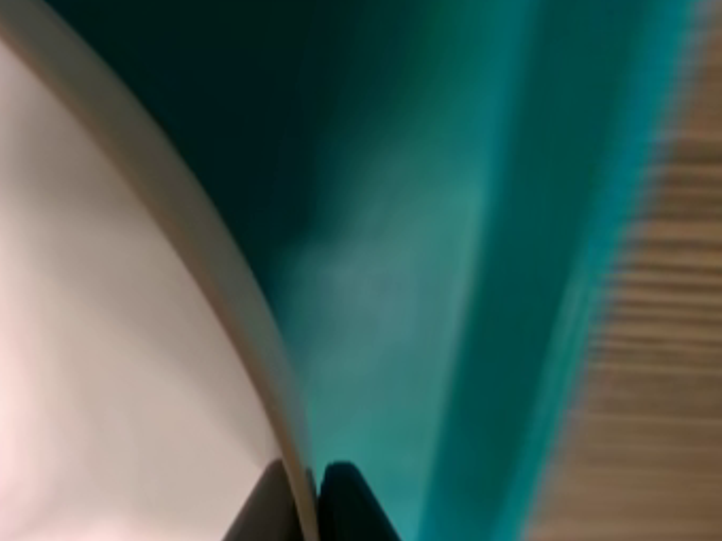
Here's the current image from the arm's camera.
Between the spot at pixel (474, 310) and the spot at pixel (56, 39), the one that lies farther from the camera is the spot at pixel (474, 310).
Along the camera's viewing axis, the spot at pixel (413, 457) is 6 inches out.
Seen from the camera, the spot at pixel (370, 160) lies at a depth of 4 inches.
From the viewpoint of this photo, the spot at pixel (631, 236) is 5 inches away.
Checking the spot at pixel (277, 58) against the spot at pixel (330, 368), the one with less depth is the spot at pixel (277, 58).
